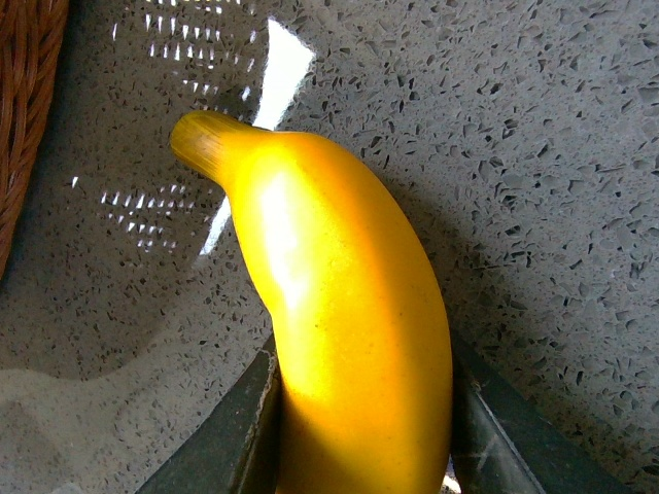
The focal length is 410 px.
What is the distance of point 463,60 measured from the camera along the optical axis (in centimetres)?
9.8

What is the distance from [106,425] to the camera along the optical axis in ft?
0.523

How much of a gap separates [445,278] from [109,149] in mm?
126

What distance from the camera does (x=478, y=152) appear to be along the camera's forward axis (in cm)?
9.8

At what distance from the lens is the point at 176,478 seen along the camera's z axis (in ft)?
0.188

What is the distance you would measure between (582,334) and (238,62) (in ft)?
0.389

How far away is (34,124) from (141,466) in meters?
0.133

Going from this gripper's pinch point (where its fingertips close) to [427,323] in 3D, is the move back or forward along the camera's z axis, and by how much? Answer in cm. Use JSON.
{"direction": "back", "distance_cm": 2.7}

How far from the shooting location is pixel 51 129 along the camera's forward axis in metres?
0.160

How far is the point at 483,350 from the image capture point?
10.0 cm

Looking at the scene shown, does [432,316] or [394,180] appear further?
[394,180]

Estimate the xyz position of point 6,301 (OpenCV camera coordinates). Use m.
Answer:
(-0.144, 0.022, 0.181)

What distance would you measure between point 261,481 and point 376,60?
0.101 meters

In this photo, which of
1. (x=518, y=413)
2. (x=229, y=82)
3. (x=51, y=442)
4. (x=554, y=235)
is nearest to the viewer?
(x=518, y=413)

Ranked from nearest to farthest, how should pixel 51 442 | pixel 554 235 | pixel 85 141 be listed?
pixel 554 235
pixel 85 141
pixel 51 442

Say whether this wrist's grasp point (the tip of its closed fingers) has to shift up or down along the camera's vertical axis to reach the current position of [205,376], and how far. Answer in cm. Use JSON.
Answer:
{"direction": "down", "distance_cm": 1.9}

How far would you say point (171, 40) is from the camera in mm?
134

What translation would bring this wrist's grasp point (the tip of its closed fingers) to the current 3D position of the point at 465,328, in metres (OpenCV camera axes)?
(0.026, -0.003, 0.001)

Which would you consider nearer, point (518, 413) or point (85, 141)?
point (518, 413)

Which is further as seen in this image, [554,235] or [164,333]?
[164,333]

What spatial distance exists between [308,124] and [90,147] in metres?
0.092

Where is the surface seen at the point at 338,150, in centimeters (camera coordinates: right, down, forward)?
(0.2, -2.0, 8.3)

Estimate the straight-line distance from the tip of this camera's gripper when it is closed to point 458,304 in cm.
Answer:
2.6

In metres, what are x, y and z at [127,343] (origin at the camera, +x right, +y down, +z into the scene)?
(-0.075, 0.034, 0.152)

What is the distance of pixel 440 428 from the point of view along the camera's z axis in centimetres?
7.3

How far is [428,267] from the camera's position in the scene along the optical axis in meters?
0.081

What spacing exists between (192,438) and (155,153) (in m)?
0.105
